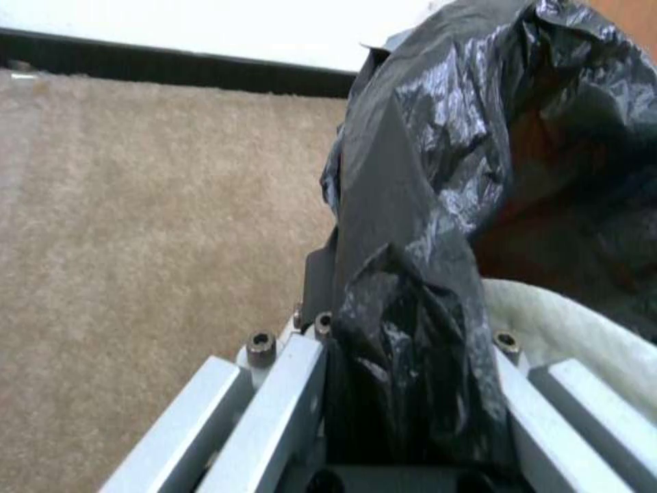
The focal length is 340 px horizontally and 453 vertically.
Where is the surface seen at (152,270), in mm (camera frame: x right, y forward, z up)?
(-221, 420, -24)

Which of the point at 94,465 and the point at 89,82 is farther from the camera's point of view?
the point at 89,82

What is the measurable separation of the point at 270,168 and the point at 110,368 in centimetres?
32.8

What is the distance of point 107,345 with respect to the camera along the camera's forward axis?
36.1 centimetres

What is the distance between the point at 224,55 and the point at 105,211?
1.015ft

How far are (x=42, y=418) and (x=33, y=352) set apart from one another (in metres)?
0.06

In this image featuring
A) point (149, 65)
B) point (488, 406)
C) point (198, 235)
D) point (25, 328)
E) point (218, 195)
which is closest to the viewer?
point (488, 406)

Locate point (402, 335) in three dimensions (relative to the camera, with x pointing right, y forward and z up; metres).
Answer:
(0.019, 0.083, -0.017)

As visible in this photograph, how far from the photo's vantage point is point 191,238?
0.46 meters

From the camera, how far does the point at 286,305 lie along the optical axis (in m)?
0.45

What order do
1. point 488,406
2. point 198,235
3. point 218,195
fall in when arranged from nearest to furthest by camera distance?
point 488,406 → point 198,235 → point 218,195

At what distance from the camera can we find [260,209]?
1.713 feet

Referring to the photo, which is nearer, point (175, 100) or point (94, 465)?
point (94, 465)

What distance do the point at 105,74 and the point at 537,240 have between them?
665mm

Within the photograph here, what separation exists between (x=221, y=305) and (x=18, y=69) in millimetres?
449

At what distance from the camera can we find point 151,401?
13.66 inches

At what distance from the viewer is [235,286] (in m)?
0.44

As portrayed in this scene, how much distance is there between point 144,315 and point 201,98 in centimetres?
34.9

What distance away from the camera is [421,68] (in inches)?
4.37

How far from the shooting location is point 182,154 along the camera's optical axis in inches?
21.00

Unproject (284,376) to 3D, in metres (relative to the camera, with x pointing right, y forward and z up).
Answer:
(-0.011, 0.084, -0.025)

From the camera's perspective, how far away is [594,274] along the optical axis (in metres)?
0.18
